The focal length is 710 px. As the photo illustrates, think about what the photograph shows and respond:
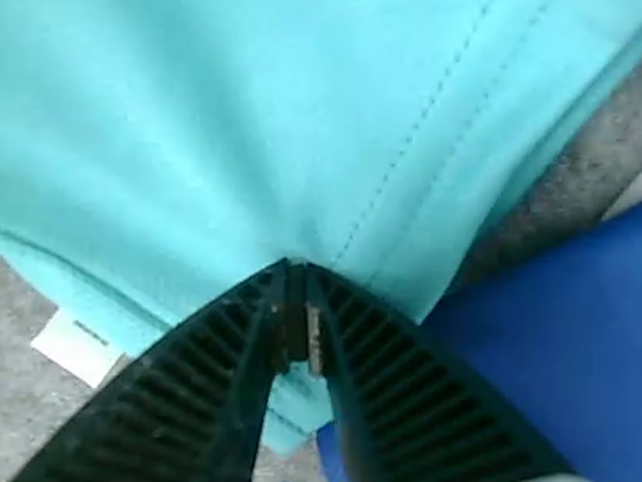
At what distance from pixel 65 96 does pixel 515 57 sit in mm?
83

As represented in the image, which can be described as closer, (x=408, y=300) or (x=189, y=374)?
(x=189, y=374)

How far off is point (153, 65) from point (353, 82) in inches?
1.46

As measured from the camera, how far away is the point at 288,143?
133 mm

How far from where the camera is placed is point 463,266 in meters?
0.15

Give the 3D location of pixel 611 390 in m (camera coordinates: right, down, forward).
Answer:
(0.054, 0.027, 0.133)

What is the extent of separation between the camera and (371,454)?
0.303 ft

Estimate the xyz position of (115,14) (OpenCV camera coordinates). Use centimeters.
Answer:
(-3.6, -4.0, 12.6)

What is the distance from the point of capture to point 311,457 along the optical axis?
7.60 inches

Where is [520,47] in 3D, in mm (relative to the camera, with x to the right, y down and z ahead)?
(33, -31, 114)

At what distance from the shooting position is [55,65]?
0.13m

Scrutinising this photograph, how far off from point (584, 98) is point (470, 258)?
1.79 inches

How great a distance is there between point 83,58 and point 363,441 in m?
0.09

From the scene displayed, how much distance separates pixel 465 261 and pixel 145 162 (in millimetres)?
69

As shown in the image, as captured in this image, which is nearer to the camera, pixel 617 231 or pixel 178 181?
pixel 617 231

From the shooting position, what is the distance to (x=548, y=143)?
0.12m

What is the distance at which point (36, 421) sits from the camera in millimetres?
201

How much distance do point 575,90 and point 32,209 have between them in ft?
0.36

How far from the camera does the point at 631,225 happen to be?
117mm

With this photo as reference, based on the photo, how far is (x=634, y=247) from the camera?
0.387 feet

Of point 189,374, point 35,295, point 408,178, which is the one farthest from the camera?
point 35,295

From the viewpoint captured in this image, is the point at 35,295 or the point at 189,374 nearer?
the point at 189,374

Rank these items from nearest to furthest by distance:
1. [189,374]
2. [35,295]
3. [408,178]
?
[189,374]
[408,178]
[35,295]
